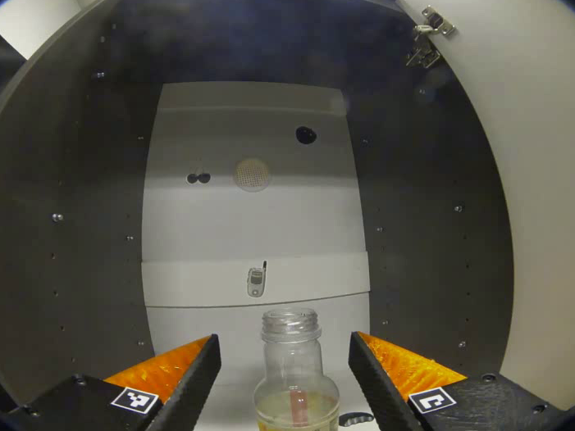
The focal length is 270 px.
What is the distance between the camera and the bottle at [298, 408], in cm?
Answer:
12.2 centimeters
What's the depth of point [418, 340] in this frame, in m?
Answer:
0.252 meters
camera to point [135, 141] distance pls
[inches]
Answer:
11.8 inches
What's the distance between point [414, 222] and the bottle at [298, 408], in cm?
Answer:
24.3 centimeters
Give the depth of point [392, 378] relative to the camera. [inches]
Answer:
3.4 inches
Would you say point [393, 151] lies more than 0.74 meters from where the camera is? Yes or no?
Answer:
no
